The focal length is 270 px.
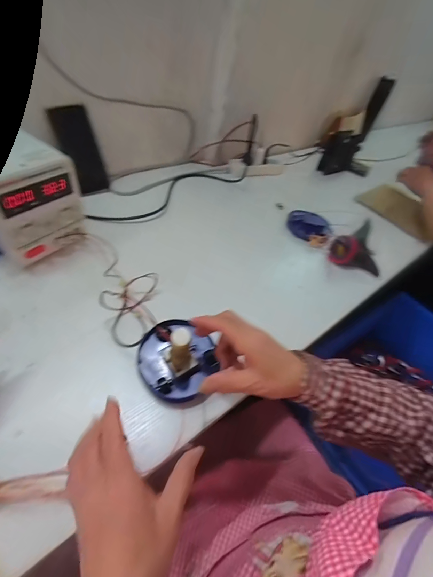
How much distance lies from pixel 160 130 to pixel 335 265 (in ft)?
1.74

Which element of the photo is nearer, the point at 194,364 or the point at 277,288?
the point at 194,364

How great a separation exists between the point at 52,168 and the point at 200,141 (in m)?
0.46

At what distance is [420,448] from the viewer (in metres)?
0.30

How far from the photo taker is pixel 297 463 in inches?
18.56

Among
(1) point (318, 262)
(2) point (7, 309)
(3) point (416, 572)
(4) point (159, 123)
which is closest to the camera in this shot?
(3) point (416, 572)

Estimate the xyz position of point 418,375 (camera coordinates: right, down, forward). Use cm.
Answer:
(58.9, 25.3, 79.3)

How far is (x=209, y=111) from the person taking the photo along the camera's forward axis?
27.26 inches

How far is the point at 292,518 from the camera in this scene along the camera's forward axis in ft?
1.20

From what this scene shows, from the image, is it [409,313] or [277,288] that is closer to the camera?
[277,288]

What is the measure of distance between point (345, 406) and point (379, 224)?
568 mm

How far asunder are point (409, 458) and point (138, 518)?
0.30 metres

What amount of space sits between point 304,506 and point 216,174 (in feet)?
2.43

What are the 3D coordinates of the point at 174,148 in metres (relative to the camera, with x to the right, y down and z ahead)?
(-0.114, -0.379, 0.735)

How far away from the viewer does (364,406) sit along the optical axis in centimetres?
30.1

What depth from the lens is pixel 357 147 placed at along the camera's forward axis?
908mm

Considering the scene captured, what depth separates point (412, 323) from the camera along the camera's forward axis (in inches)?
30.65

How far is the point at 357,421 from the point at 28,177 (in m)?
0.53

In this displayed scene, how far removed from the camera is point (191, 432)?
336mm

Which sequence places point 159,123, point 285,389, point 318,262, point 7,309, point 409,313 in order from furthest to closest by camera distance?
1. point 409,313
2. point 159,123
3. point 318,262
4. point 7,309
5. point 285,389

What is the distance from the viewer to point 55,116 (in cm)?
52.0

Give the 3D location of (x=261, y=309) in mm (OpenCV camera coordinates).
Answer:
(107, 50, 639)
